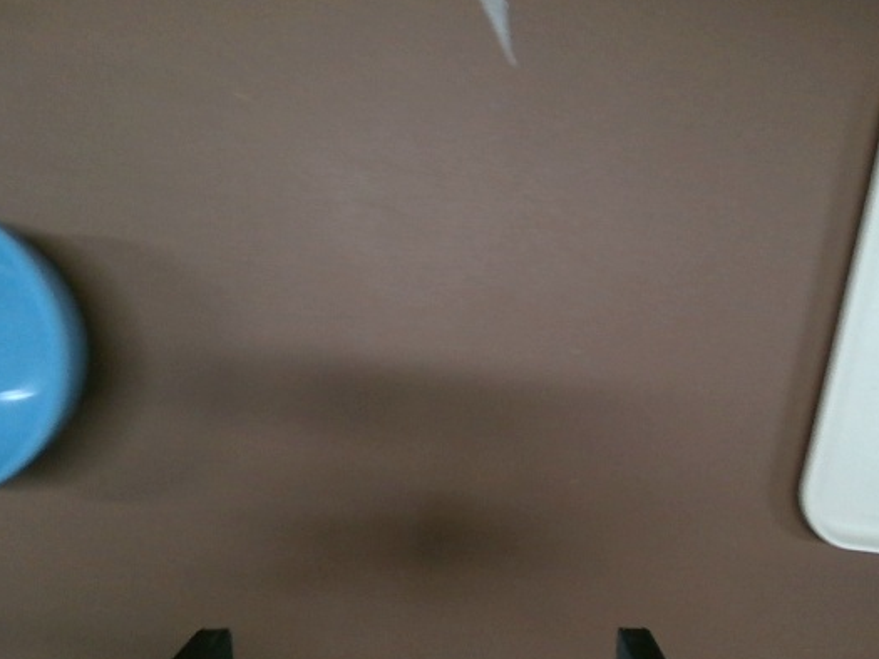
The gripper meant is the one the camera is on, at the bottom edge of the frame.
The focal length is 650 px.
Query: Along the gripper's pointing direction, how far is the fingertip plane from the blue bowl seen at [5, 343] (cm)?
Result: 15
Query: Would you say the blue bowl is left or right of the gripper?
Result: left
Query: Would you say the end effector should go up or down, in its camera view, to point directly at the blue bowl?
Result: up
